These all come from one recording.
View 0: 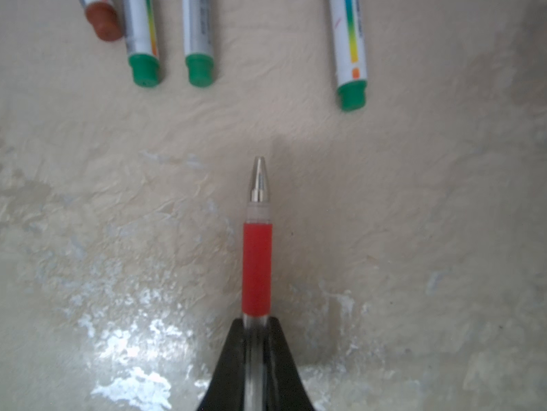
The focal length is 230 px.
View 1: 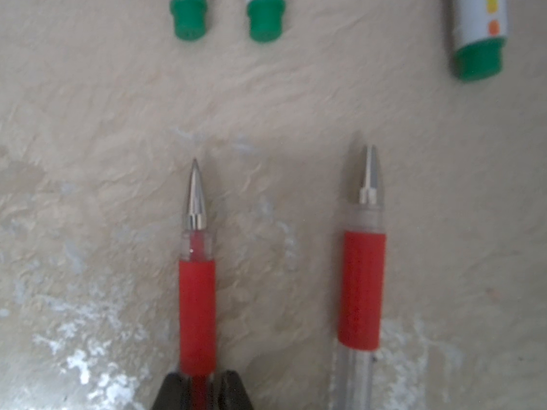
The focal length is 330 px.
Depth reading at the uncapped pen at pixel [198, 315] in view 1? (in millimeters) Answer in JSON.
{"value_mm": 87}
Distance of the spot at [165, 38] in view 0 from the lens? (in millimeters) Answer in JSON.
{"value_mm": 90}
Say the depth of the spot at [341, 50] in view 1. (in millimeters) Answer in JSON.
{"value_mm": 103}
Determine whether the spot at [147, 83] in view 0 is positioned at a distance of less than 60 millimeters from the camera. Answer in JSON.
{"value": false}
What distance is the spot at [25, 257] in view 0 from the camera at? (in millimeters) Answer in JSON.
{"value_mm": 90}
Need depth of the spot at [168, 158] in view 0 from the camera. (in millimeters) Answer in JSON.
{"value_mm": 93}
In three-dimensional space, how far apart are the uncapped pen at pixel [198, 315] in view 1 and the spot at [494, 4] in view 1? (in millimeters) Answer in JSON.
{"value_mm": 107}
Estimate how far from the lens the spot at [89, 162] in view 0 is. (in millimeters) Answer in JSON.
{"value_mm": 90}
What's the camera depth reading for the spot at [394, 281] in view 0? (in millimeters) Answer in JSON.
{"value_mm": 103}
